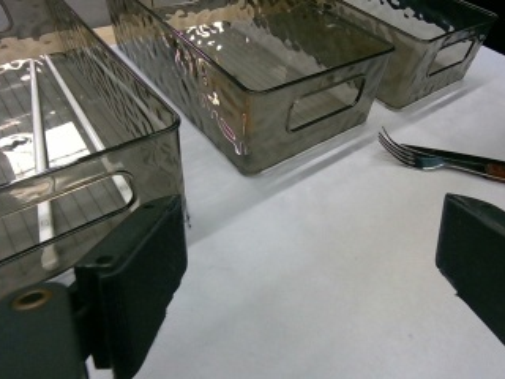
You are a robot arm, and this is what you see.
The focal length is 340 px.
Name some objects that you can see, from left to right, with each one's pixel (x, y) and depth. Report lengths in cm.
white plastic stick: [49, 261], 18.5 cm
white plastic stick: [122, 187], 23.7 cm
clear gray plastic bin: [267, 81], 36.8 cm
metal fork: [422, 161], 30.5 cm
clear gray plastic bin: [436, 43], 31.9 cm

